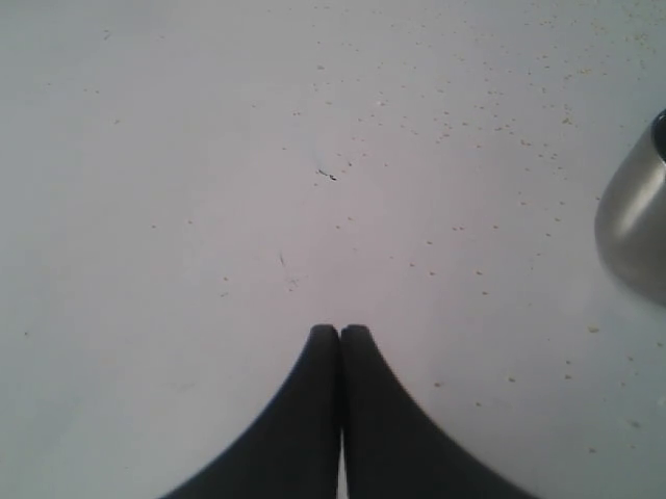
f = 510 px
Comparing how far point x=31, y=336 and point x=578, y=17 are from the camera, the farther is point x=578, y=17.
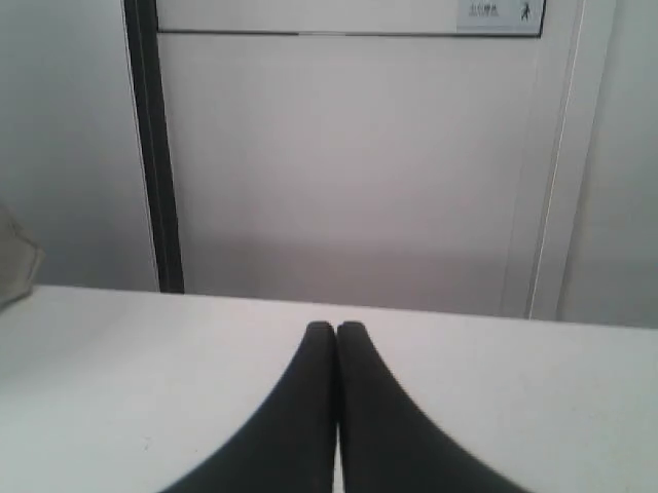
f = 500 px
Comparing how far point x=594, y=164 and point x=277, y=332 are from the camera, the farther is point x=594, y=164.
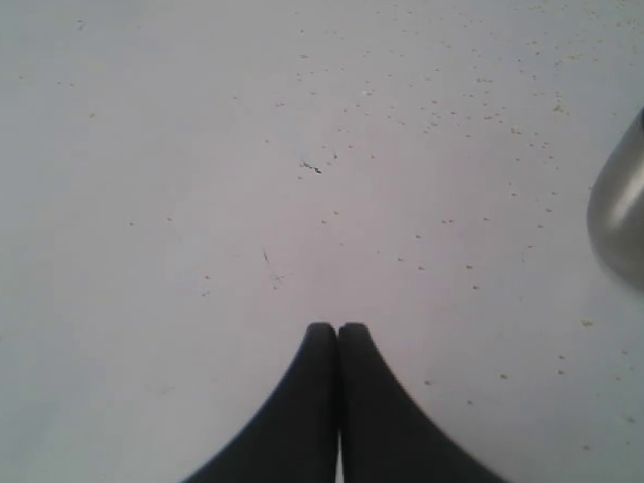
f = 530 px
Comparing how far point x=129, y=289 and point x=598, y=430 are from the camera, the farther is point x=129, y=289.
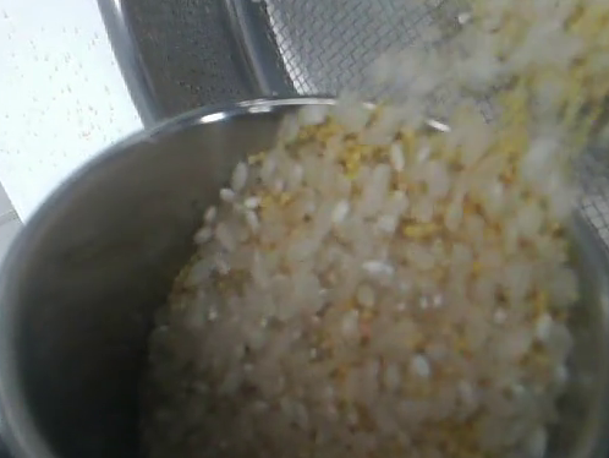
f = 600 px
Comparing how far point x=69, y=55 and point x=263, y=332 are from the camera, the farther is point x=69, y=55.
